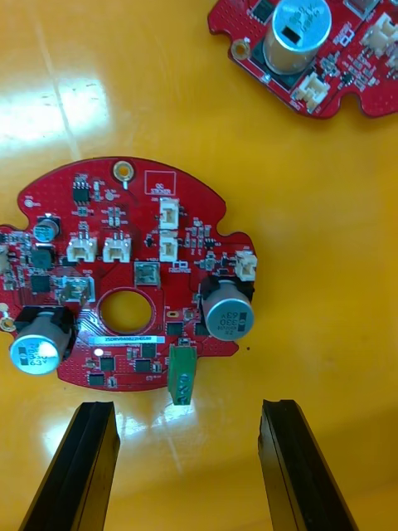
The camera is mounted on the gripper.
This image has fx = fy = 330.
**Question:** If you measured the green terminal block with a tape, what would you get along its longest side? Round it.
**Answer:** 2 centimeters

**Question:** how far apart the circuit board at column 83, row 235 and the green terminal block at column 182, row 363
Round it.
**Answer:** 6 centimeters

